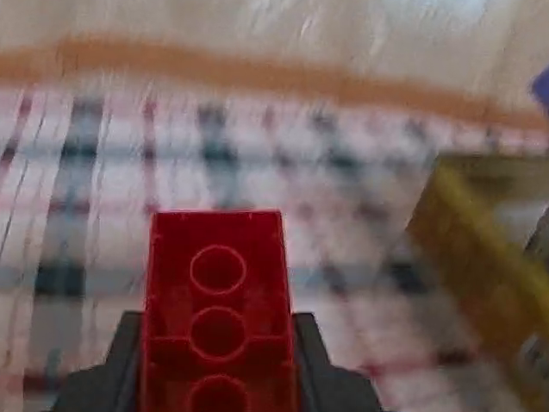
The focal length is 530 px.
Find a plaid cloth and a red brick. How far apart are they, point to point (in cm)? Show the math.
Plaid cloth: at (26, 192), depth ≈ 26.6 cm
Red brick: at (218, 347), depth ≈ 11.1 cm
Difference across the image ≈ 10.6 cm
Depth difference = 26.6 - 11.1 = 15.5 cm
Distance = sqrt(difference across the image^2 + depth difference^2) = sqrt(10.6^2 + 15.5^2) = 18.8 cm
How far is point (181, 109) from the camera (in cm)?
37.0
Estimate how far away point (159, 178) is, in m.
0.295
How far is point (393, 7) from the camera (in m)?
0.369
